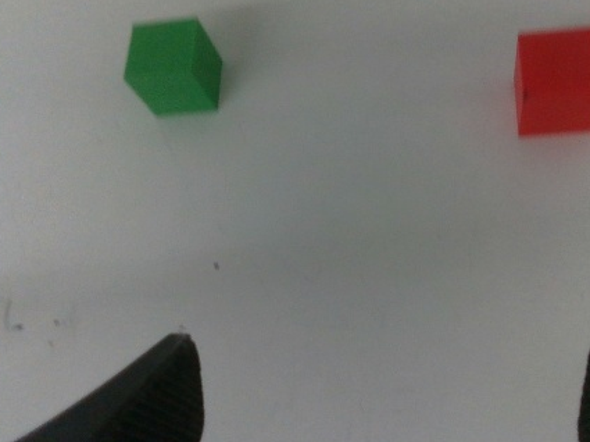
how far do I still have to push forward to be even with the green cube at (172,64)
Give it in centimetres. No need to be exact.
35 centimetres
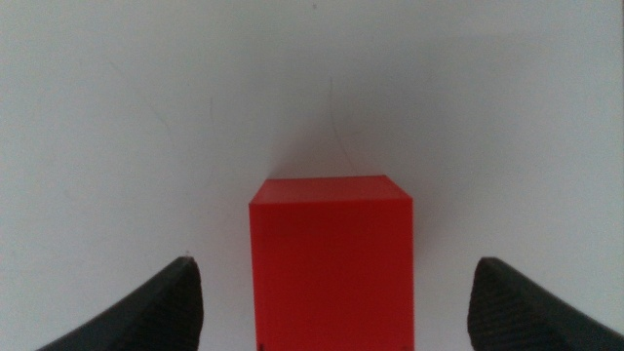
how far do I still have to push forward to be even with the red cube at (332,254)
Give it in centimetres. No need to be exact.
2 centimetres
